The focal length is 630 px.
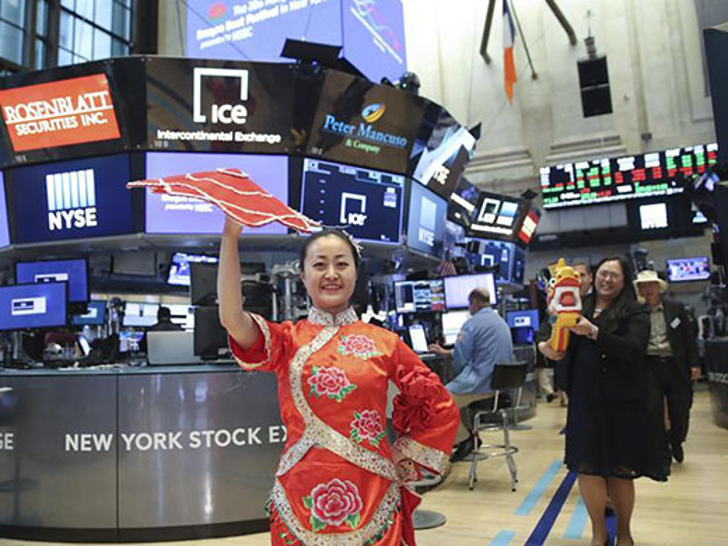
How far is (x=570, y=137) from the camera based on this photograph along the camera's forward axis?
15.8 metres

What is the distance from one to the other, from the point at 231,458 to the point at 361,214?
3.09 m

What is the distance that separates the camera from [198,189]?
1.55 meters

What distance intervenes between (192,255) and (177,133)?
7.24 feet

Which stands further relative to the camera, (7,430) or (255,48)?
(255,48)

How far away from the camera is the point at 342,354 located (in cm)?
162

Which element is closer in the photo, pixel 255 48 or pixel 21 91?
pixel 21 91

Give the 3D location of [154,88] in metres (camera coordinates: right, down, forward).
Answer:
(-1.88, -1.65, 5.61)

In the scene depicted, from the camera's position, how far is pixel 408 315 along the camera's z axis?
9.46 metres

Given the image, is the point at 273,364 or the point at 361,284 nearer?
the point at 273,364

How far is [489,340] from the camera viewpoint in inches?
209

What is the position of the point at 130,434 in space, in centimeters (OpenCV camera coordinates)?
(-150, 104, 401)

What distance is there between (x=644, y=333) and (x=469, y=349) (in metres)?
2.34

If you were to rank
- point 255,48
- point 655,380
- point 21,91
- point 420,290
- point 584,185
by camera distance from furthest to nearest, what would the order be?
1. point 584,185
2. point 420,290
3. point 255,48
4. point 21,91
5. point 655,380

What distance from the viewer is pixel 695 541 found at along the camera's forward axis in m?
3.62

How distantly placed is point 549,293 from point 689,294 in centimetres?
1361

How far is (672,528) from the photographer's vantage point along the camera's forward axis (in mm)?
3884

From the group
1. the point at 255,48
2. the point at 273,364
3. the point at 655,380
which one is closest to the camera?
the point at 273,364

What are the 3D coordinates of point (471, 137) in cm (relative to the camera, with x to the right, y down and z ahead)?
(137, -173, 818)

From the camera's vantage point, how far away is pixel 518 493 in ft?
16.1

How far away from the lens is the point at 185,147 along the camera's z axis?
5727mm

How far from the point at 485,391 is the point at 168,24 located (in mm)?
15174

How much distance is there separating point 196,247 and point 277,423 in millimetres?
2941
